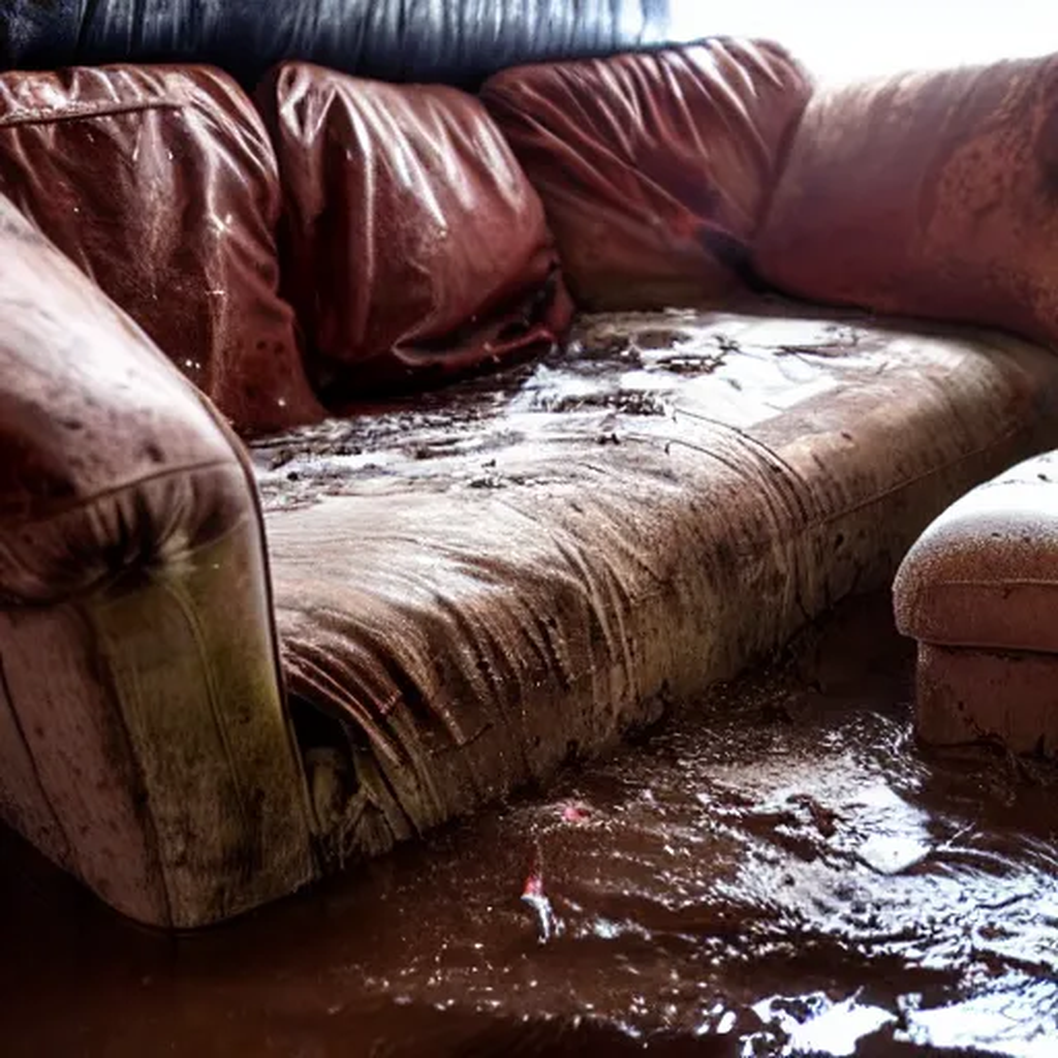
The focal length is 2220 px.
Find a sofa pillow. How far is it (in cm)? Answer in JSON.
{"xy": [408, 234], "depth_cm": 350.9}
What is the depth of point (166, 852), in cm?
256.3
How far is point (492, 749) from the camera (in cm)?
277.8
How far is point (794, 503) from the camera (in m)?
3.157
